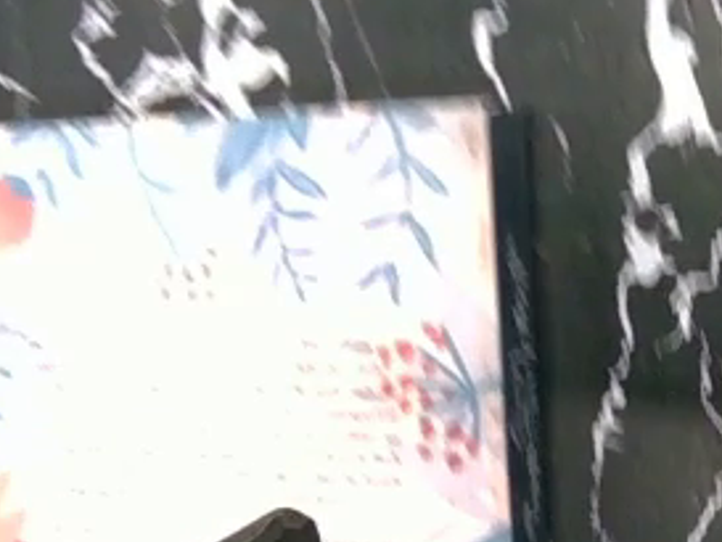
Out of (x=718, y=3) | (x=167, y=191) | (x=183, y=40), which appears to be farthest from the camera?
(x=183, y=40)

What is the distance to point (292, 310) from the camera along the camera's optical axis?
23.6 centimetres

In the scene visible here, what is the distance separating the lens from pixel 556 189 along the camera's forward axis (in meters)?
0.233

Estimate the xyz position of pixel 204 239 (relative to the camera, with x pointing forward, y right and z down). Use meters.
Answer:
(0.242, -0.030, -0.006)

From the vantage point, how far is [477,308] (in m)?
0.219

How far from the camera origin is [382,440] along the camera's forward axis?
23.1 centimetres

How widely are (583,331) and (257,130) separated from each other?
0.075m

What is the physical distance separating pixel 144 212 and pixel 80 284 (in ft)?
0.074

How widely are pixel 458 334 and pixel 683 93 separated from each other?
64 mm

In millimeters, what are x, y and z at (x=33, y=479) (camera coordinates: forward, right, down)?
(269, -70, 47)

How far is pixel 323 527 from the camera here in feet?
0.785

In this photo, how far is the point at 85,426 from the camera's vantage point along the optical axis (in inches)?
10.27

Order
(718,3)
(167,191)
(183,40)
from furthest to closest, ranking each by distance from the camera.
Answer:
1. (183,40)
2. (167,191)
3. (718,3)

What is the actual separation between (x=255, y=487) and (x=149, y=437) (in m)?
0.026

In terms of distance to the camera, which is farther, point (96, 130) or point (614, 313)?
point (96, 130)

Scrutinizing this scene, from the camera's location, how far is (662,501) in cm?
22.9

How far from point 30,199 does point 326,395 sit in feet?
0.247

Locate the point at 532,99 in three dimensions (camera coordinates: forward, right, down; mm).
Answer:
(233, 35, -34)

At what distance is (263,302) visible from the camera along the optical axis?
0.783ft

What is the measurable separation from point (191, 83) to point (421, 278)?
7.7 cm

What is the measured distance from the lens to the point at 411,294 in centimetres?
22.5

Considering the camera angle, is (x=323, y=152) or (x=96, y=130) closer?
(x=323, y=152)
